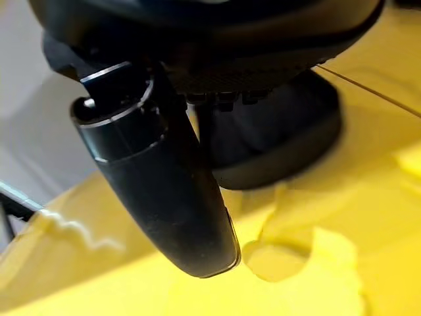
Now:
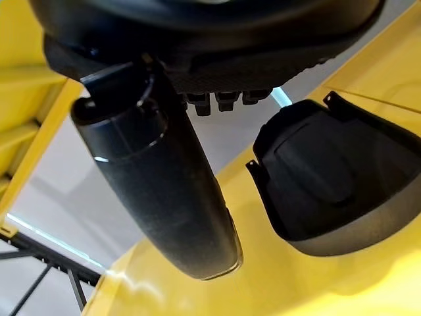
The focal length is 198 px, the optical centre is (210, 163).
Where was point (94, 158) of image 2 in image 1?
on the gripper
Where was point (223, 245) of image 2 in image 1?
on the gripper
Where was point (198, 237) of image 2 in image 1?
on the gripper
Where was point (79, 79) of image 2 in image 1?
on the gripper
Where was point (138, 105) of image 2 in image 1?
on the gripper
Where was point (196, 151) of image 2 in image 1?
on the gripper
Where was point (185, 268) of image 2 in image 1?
on the gripper
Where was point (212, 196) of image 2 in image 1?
on the gripper
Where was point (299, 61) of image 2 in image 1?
on the gripper
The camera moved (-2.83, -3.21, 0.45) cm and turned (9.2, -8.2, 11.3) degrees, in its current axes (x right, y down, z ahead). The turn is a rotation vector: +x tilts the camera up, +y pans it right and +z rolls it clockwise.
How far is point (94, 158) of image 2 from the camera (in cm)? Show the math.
In image 1: it moves with the camera, so can't triangulate
Depth ~ 5.8 cm
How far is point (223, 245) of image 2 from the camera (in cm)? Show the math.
In image 1: it moves with the camera, so can't triangulate
Depth ~ 8.1 cm
